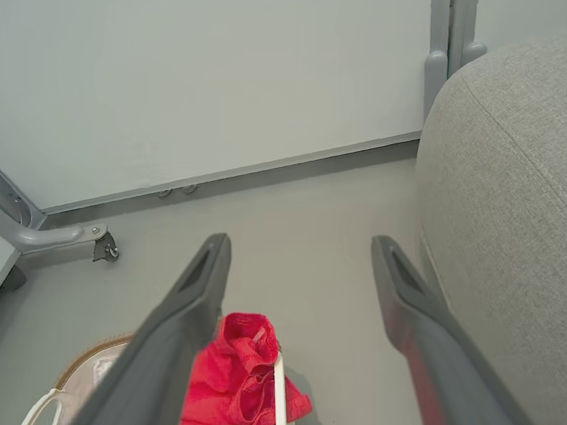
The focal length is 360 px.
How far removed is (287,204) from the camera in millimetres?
787

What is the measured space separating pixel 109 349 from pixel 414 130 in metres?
0.668

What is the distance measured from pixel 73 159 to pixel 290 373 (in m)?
0.643

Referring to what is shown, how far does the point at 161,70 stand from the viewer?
2.117ft

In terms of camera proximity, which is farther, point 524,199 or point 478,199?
point 478,199

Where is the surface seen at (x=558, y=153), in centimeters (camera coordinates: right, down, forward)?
(20.0, -4.3, 25.0)

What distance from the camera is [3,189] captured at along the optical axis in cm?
80.9

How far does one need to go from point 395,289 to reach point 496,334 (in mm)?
257

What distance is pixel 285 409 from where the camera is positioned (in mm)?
337

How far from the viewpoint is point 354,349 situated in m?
0.522

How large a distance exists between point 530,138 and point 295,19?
446 mm

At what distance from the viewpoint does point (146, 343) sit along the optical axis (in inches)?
2.86

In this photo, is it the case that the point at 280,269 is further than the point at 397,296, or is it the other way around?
the point at 280,269

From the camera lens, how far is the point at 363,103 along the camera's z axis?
2.267 ft

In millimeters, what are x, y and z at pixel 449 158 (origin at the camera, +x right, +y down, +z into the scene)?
(169, -55, 356)

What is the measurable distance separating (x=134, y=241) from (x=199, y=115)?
339mm

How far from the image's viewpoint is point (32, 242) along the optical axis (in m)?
0.761

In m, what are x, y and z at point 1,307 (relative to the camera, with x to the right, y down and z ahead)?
(-0.637, 0.216, 0.784)

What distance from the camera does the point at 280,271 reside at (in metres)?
0.662

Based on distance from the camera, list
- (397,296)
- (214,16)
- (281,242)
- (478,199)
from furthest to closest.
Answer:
(281,242), (214,16), (478,199), (397,296)

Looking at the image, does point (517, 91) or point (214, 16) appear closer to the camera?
point (517, 91)

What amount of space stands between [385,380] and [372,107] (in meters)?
0.490

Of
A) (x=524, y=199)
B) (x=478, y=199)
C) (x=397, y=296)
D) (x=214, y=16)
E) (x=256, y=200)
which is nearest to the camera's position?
(x=397, y=296)
